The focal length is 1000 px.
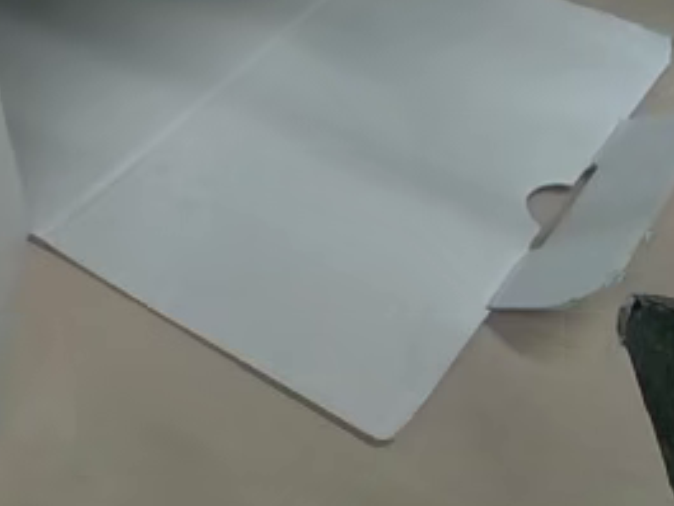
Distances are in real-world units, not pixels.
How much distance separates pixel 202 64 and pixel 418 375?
0.109 m

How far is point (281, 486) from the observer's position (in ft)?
0.544

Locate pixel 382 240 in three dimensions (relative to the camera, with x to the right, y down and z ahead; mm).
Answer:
(9, -3, 210)

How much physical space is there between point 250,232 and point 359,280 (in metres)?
0.026

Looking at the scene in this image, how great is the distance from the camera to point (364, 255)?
20.6 centimetres

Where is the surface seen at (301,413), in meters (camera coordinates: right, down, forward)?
(-0.007, 0.028, 0.177)

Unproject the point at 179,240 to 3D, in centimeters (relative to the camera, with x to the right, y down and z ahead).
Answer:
(-3.3, -0.3, 20.6)

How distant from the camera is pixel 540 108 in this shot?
0.805 feet

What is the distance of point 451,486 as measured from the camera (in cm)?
16.8

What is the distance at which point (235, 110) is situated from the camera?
23.9cm

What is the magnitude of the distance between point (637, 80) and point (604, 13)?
0.030 meters

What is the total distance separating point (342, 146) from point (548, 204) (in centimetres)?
4.7

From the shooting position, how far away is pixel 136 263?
0.201m

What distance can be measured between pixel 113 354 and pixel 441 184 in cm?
8.3

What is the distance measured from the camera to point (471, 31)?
26.8 centimetres

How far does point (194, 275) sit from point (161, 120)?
0.052 m

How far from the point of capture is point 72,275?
19.8cm

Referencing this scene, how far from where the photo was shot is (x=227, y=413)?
0.176 metres
